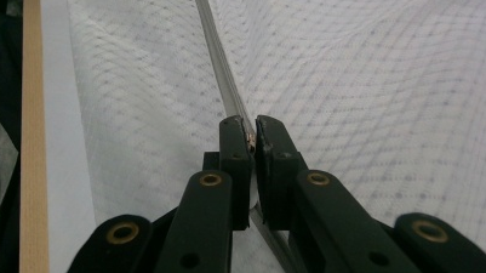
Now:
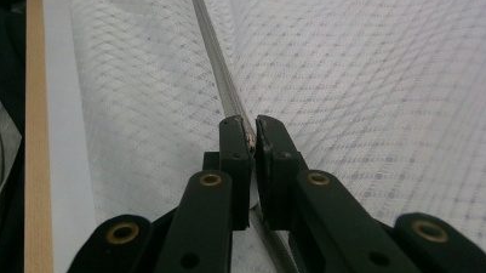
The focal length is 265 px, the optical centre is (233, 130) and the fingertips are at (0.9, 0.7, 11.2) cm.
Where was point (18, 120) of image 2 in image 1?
[13, 134]
